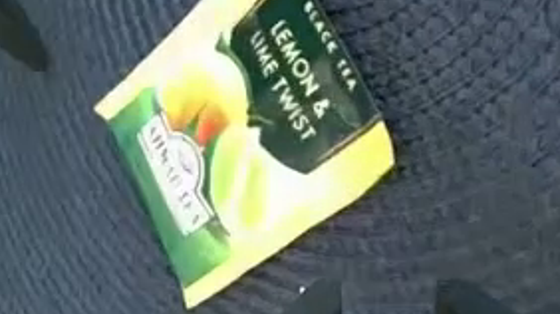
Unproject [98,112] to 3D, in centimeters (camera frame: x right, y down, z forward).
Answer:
(-5.3, -1.3, 19.9)

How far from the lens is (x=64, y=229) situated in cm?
21.2

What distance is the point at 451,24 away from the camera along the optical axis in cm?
13.4

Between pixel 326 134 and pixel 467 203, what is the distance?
0.037m

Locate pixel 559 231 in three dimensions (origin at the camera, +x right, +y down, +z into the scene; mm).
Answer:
(54, 14, 120)

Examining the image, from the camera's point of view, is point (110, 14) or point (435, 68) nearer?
point (435, 68)

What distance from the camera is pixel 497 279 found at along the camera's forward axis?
5.01 inches

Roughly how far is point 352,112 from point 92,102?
0.303 feet

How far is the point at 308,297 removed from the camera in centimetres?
9.5

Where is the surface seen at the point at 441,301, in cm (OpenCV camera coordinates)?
(2.5, 2.2, 9.8)

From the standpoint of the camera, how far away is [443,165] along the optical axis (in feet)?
0.442

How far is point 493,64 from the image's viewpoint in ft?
0.422

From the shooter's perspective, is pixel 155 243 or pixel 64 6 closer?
pixel 155 243

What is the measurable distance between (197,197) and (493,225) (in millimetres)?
80

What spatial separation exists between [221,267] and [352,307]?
0.129ft

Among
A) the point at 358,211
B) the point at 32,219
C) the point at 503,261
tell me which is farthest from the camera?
the point at 32,219

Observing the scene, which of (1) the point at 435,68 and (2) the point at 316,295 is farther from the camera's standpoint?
(1) the point at 435,68

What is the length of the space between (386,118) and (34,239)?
135 millimetres

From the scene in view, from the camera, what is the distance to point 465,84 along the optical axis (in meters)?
0.132

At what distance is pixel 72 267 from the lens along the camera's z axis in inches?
8.27

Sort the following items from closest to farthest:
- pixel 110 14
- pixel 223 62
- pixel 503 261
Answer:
pixel 503 261
pixel 223 62
pixel 110 14

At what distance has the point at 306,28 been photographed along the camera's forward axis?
0.502 feet
